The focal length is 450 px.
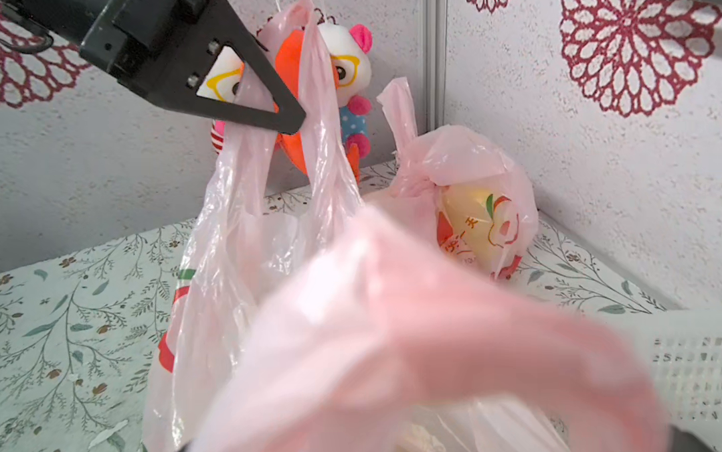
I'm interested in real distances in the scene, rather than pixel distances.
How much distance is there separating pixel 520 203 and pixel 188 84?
36.8 cm

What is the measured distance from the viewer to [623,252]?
566 millimetres

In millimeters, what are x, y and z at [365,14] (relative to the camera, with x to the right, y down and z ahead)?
(12, -333, 755)

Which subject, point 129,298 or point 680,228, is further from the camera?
point 129,298

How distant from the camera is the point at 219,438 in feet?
0.268

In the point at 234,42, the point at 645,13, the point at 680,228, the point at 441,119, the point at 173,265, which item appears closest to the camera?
the point at 234,42

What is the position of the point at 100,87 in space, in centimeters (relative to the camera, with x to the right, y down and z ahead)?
(-33.8, -17.5, 67.2)

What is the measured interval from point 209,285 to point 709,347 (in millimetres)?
391

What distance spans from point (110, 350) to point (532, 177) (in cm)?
58.9

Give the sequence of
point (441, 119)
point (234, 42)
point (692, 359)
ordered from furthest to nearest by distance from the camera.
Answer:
point (441, 119), point (692, 359), point (234, 42)

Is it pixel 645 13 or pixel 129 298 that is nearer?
pixel 645 13

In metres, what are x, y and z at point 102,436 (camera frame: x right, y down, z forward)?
(-0.221, 0.172, 0.458)

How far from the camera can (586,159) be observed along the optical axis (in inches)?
22.73

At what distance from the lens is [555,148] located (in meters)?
0.625

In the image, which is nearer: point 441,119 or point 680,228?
point 680,228

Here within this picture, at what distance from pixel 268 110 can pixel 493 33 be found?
51.6 cm

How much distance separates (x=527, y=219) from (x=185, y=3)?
1.310ft

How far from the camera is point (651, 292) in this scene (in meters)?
0.514

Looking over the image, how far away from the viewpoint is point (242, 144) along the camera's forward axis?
0.297 metres

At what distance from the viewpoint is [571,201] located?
0.626 metres

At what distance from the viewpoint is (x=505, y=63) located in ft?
2.210

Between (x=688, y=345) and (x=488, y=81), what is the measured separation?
50.7 cm

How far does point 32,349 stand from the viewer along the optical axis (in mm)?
553
